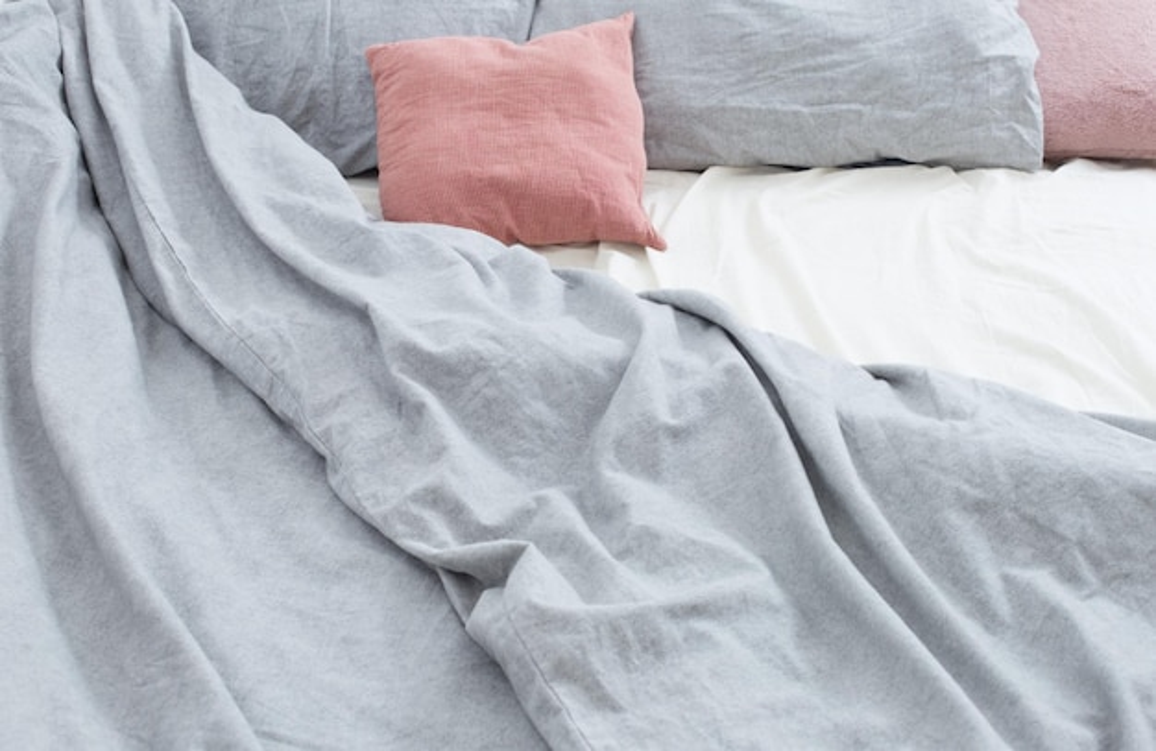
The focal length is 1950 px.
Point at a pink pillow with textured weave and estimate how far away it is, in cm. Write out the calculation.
Location: (514, 135)
Endpoints: (377, 117), (643, 154)
Size in the image = sqrt((643 - 377)**2 + (154 - 117)**2) = 269 px
True size ~ 37.0 cm
Depth = focal length * true size / size in the image = 1950 * 37.0 / 269 = 268.2 cm
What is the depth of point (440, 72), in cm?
271.8
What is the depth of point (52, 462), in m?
2.106
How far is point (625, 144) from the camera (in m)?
2.721
